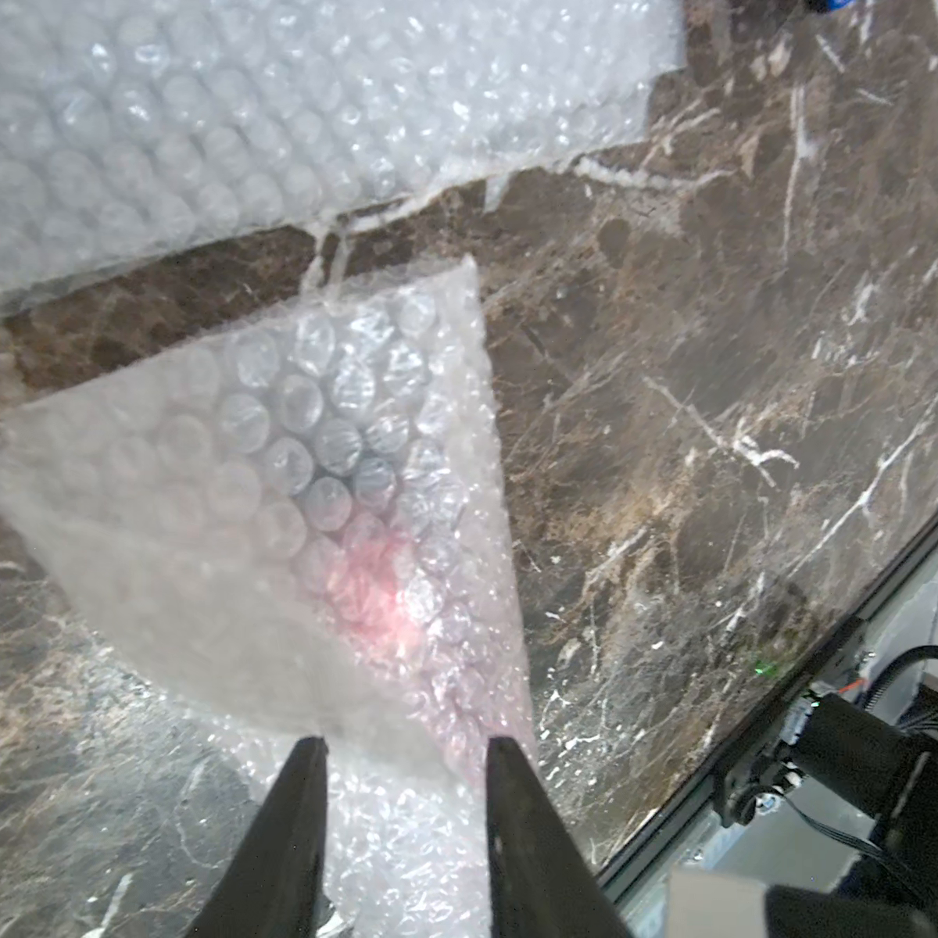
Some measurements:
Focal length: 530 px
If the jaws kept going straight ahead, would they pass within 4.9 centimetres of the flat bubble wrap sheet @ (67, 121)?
No

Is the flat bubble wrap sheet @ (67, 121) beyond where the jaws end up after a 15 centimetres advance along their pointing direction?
No

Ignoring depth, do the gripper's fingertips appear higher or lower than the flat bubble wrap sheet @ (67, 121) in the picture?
Lower

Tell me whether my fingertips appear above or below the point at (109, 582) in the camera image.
Below

